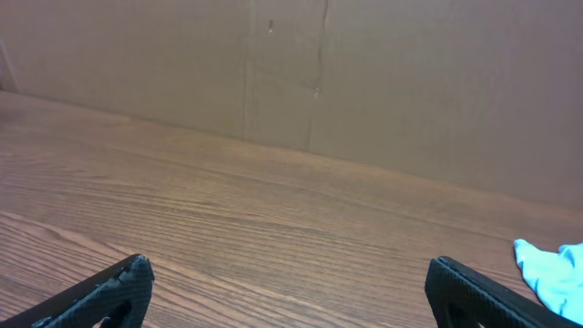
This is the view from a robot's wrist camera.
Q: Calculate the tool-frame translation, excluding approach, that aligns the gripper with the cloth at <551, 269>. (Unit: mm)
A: 333 to the right / 207 down
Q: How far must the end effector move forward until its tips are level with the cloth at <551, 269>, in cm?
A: 21
